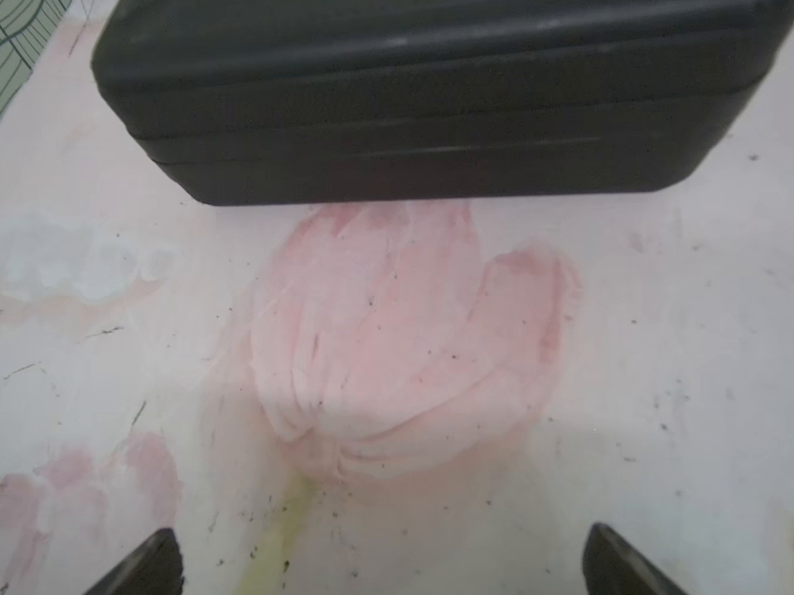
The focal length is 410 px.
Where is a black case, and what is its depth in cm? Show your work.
Position in the image: (295, 83)
Edges: (98, 85), (756, 85)
Span in the image = 756 - 98 = 658 px
Physical span: about 17.5 cm
Depth = focal length * physical span / span in the image = 410 * 17.5 / 658 = 10.9 cm
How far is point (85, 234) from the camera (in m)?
0.186
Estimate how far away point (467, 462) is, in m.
0.119
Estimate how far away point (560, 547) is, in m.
0.106
